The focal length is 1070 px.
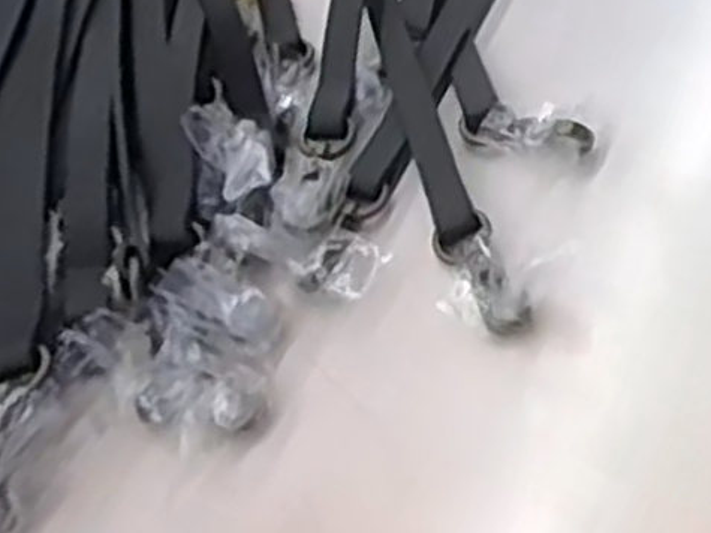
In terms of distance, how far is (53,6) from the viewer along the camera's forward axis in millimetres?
531

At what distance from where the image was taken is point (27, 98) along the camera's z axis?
0.496 metres

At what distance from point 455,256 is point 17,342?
0.504 ft

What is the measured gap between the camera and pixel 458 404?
387 millimetres

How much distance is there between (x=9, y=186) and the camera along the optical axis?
0.468 metres

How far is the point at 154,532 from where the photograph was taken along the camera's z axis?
0.384 m

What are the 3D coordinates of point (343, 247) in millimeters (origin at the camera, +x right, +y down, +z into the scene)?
(-2, -8, 421)

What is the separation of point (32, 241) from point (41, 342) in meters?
0.046

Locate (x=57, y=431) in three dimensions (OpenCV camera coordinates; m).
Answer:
(-0.096, 0.055, 0.413)

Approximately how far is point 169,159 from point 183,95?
31 millimetres

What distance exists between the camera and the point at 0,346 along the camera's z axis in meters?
0.420

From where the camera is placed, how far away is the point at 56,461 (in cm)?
40.7

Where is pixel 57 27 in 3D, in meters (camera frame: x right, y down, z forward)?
(-0.126, -0.108, 0.518)

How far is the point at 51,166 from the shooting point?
1.528 ft

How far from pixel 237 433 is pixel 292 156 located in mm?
116

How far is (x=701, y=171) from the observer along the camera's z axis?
0.414 meters

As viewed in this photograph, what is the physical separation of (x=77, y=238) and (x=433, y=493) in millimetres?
172
